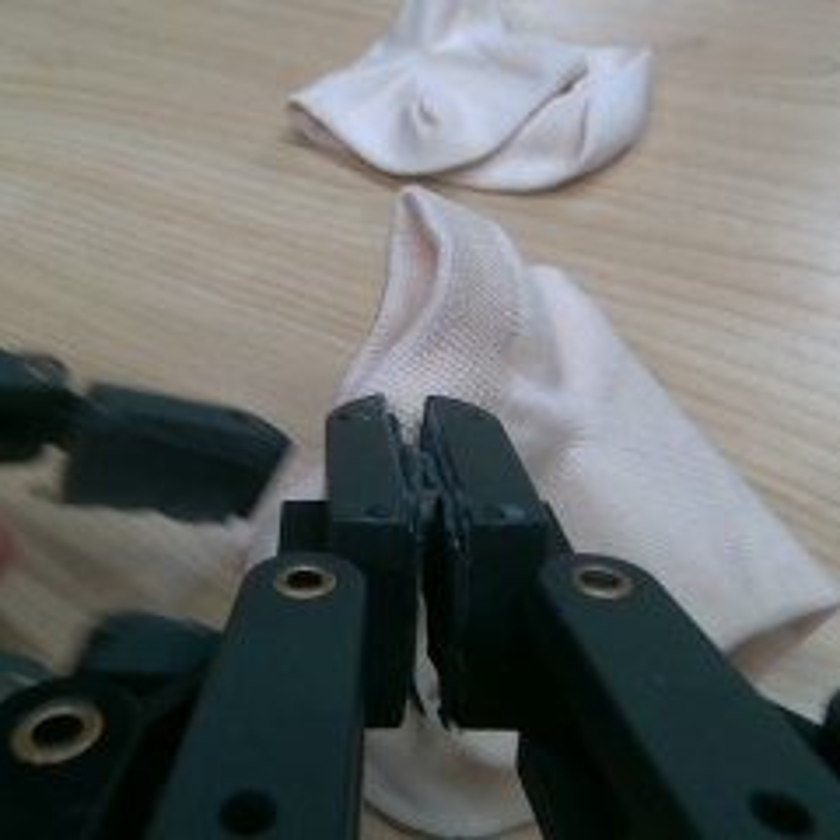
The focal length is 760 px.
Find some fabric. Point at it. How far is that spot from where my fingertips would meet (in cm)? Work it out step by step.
Where the fingertips would meet: at (404, 477), depth ≈ 11.2 cm
Fabric: at (484, 106), depth ≈ 22.9 cm
Forward = object depth - fingertip depth = 22.9 - 11.2 = 11.7 cm
Right of the fingertips ≈ 3.4 cm
Down from the fingertips ≈ -10.4 cm
Total distance = √(forward² + right² + down²) = √(11.7² + 3.4² + (-10.4)²) = 16.0 cm
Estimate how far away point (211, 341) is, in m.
0.20
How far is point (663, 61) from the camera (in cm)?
25.1
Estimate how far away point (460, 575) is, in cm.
7.7
